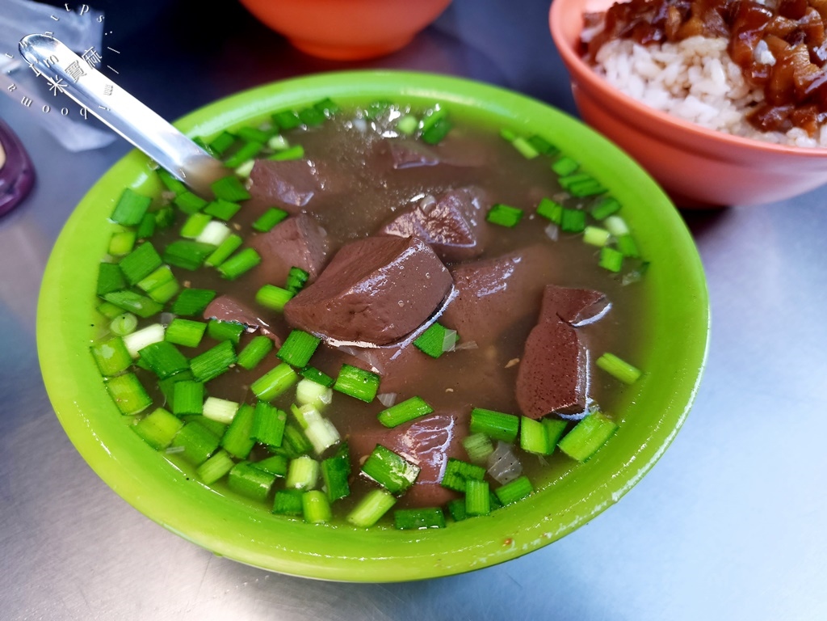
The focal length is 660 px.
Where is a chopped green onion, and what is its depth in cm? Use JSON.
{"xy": [587, 437], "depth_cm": 14.6}
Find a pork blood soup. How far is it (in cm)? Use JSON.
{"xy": [374, 313], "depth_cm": 15.9}
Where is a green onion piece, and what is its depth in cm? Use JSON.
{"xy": [134, 303], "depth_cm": 16.5}
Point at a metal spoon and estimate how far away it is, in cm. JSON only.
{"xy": [123, 112], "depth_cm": 18.6}
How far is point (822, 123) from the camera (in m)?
0.185
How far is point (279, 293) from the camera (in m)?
0.173
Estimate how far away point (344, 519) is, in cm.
13.8
